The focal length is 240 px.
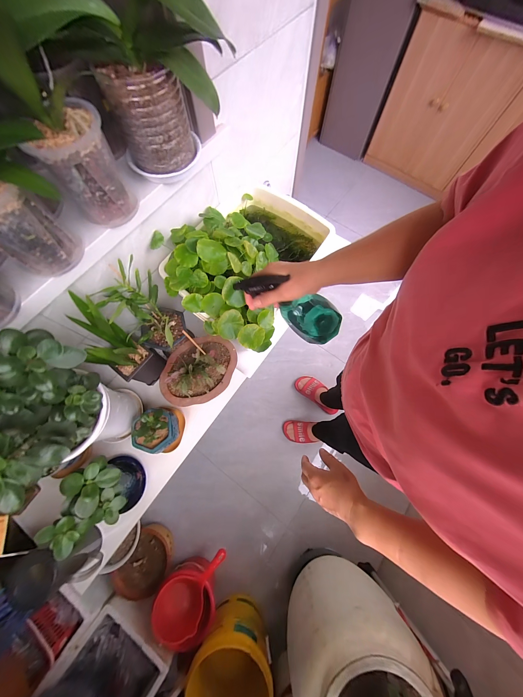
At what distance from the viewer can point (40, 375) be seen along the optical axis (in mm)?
401

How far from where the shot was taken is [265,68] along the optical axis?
70.1cm

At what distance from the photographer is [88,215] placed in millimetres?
504

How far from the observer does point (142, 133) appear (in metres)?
0.463

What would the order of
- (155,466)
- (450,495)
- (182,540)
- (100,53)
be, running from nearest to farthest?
(450,495) → (100,53) → (155,466) → (182,540)

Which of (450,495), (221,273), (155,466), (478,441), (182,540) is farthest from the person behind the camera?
(182,540)

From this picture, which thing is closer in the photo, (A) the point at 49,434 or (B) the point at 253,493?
(A) the point at 49,434

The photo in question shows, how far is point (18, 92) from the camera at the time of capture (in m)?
0.323

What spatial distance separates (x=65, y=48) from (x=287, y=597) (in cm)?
173.0

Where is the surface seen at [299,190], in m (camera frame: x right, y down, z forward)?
(0.261, -1.100, 1.642)

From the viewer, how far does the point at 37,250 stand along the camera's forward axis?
0.421 metres

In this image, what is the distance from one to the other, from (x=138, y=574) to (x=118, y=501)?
0.552m

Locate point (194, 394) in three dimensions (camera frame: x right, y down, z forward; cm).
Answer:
(-21.8, 15.0, 77.1)

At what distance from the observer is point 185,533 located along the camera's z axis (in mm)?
1067

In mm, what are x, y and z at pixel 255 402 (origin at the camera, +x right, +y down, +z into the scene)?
(-31, 288, 1249)

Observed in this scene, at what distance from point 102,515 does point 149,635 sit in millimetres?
575

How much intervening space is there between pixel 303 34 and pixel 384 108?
1.336 metres

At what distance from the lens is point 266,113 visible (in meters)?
0.838

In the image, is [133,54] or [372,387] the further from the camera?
[133,54]

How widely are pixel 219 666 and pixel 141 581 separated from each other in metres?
0.382

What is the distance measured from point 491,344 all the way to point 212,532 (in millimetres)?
1317

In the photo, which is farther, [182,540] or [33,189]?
[182,540]

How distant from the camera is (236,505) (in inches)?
43.93
